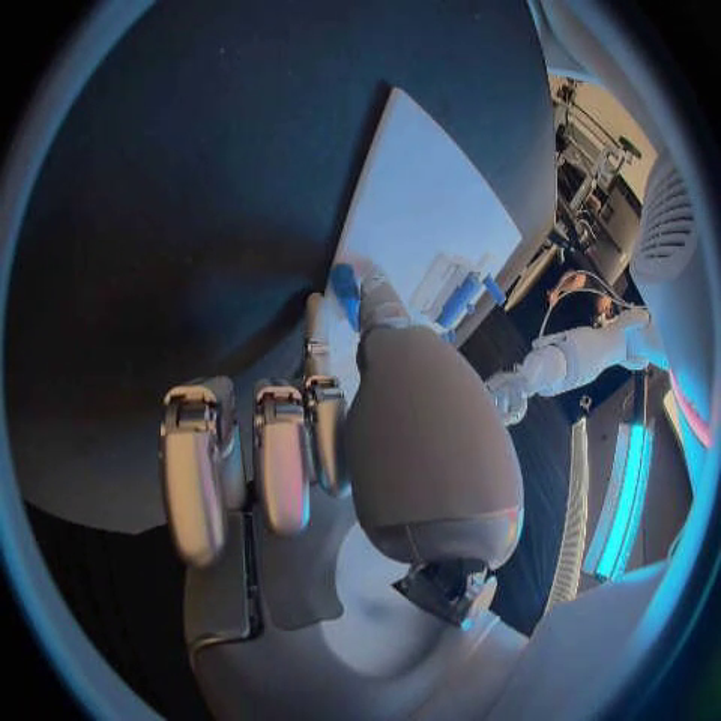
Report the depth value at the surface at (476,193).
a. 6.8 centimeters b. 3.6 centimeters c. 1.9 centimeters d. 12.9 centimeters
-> d.
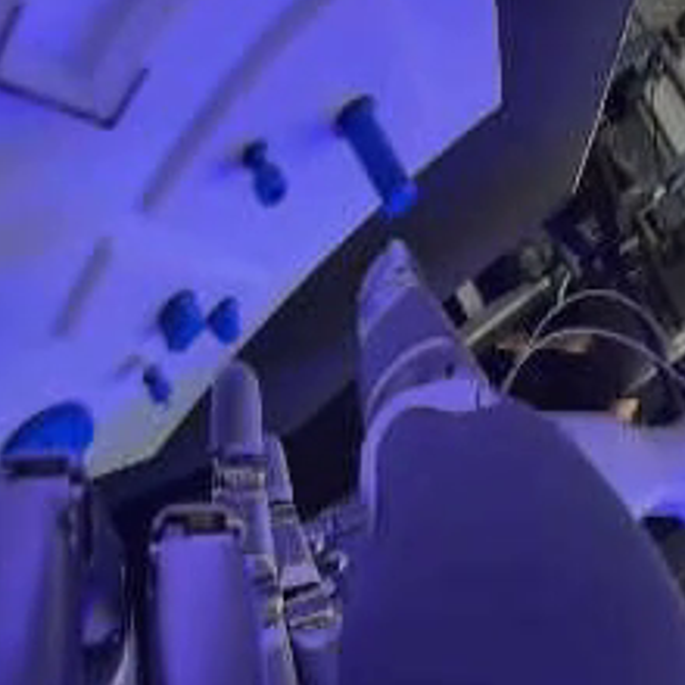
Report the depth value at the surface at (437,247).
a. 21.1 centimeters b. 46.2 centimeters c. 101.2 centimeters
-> b.
